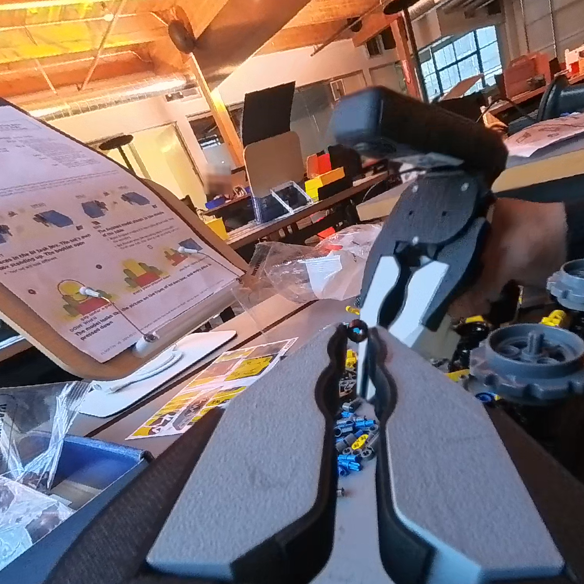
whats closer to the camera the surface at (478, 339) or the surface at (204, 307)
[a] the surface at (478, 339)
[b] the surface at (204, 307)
a
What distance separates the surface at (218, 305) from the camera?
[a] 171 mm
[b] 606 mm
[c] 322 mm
b
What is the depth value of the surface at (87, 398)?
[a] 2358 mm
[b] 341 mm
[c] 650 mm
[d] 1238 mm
c
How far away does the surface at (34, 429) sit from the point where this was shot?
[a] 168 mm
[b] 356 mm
b
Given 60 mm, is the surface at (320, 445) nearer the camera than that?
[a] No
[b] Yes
a
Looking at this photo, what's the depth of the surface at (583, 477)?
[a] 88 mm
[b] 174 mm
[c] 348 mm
b
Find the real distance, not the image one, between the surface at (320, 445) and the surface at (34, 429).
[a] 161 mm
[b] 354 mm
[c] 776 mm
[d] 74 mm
b
